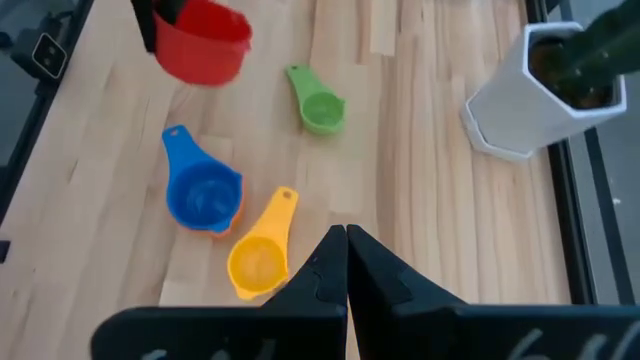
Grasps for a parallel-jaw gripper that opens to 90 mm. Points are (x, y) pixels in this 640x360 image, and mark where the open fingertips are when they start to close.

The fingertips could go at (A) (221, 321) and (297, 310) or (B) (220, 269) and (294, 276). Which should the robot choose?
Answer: B

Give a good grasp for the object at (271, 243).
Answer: [[223, 247], [296, 257]]

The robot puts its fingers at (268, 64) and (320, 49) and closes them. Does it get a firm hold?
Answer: No

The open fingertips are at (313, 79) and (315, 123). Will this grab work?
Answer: No

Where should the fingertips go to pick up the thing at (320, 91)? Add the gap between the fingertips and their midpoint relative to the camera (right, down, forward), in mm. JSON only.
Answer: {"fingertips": [[290, 111], [349, 108]], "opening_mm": 88, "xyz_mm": [6, -106, 469]}

